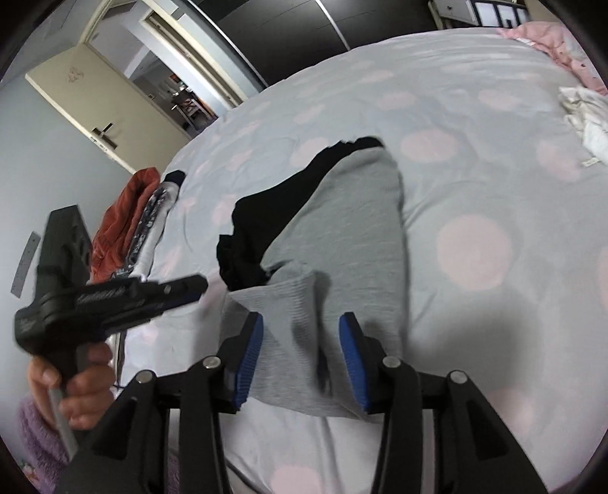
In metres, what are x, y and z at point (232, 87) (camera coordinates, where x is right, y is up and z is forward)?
(-0.552, 1.363, 1.458)

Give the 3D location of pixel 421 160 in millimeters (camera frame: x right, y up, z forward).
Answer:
(138, 110, 226)

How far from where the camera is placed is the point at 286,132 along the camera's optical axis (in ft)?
1.383

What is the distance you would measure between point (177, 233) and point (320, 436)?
47.8 centimetres

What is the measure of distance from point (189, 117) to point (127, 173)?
9.505 ft

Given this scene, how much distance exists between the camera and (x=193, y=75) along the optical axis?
2142mm

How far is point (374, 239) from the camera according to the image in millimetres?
197

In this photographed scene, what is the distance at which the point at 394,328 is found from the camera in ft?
0.511

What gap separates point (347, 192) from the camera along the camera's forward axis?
0.778ft

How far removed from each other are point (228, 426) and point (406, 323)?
0.706 ft

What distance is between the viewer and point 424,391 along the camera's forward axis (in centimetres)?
6.5

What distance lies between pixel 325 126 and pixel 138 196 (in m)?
0.524

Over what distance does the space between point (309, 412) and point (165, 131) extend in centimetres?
249.3

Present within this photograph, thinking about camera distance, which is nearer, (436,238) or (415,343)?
(415,343)

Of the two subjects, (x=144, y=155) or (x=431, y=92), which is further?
(x=144, y=155)

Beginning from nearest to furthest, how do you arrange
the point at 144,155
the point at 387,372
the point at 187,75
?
the point at 387,372, the point at 144,155, the point at 187,75

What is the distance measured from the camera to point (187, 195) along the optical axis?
0.542 m

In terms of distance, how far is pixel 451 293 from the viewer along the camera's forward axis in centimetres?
15.5

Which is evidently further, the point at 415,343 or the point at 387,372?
the point at 415,343

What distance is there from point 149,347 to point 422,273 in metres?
0.444

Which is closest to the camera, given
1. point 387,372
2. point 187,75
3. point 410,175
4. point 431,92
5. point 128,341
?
point 387,372

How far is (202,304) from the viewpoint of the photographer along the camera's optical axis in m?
0.308

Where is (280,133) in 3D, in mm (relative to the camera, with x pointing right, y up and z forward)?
(-43, 253, 432)
